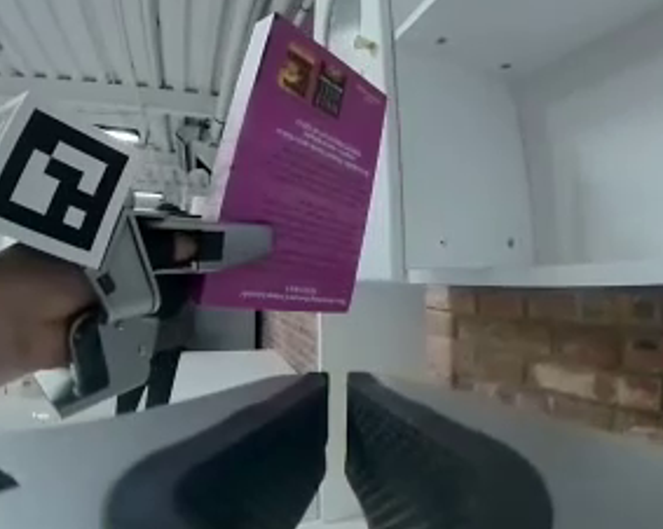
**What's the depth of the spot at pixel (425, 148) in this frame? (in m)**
The camera is 0.423 meters from the spot at pixel (425, 148).

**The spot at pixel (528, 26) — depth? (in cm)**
I'd estimate 34.9 centimeters.

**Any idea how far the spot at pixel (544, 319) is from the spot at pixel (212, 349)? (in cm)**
Around 229.8 centimeters, point to point.

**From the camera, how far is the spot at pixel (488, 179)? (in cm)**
Roughly 46.3 centimeters.

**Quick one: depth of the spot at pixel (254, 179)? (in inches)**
Depth: 10.2 inches.

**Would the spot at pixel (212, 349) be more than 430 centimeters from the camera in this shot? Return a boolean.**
false

